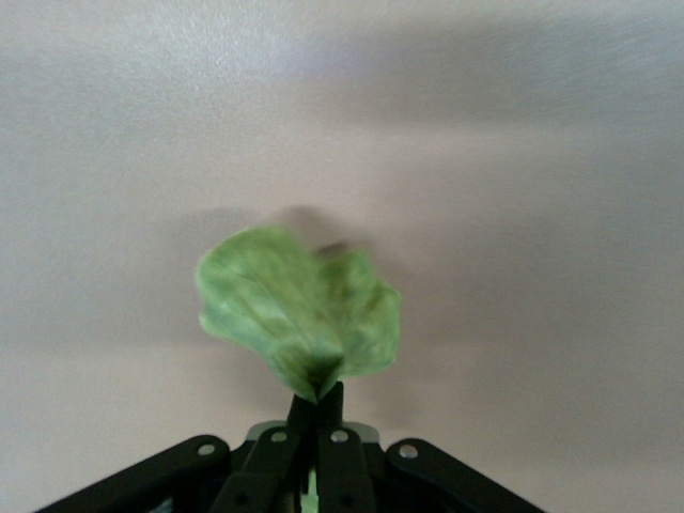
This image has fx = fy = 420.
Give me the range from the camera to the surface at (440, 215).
I'd estimate 174 millimetres.
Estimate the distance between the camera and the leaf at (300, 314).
Approximately 163 millimetres.
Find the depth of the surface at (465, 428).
About 226 millimetres.
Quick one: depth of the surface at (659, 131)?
Somewhere near 156 millimetres.
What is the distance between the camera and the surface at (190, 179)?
Looks like 171 millimetres.
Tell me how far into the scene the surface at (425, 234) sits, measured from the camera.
Around 177 millimetres.
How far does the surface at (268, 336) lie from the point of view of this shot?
Maybe 163 millimetres.
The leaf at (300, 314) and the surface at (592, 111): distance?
Around 135 millimetres.
